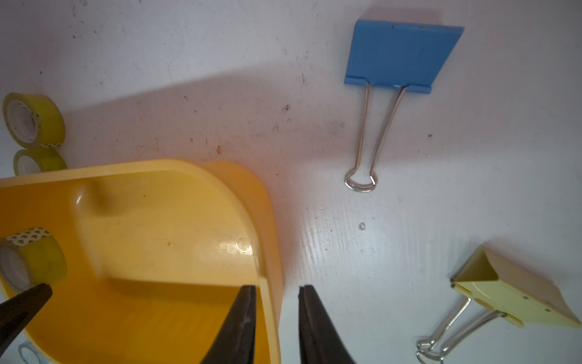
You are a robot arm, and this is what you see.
Input: Is the blue clip seen at (400, 53) more or less of a hazard to an arm working on the left side of the view than to one on the right?
Output: less
Input: If air were blown at the blue clip seen at (400, 53) from the outside inward toward the photo's middle, which way would the blue clip seen at (400, 53) be pushed, left or right?
Output: left
Input: Which half of the picture would contain the yellow clip seen at (510, 299), left or right, after a flip that keeps the left and right edges where they are?
Output: right
